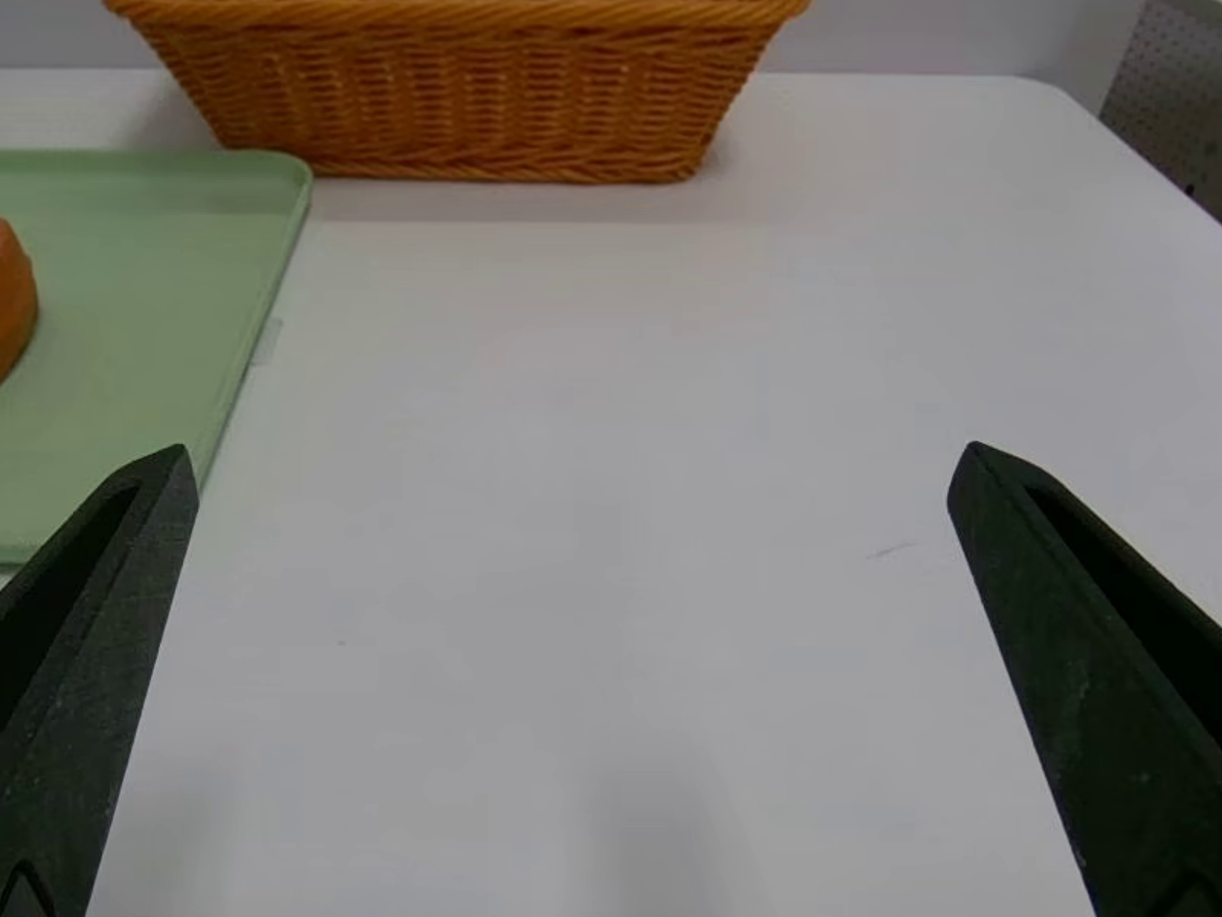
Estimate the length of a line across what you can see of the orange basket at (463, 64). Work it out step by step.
Real size ≈ 24.4 cm
Edge pixels: (171, 74), (751, 74)
Size in pixels = 751 − 171 = 580 px
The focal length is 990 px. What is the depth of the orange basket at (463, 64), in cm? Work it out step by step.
Depth = focal length × real size / size in pixels = 990 × 24.4 / 580 = 41.6 cm
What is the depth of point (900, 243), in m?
0.415
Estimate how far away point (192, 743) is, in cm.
23.0
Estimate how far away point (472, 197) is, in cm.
44.8
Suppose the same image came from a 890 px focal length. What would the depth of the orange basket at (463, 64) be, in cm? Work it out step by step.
Depth = focal length × real size / size in pixels = 890 × 24.4 / 580 = 37.4 cm
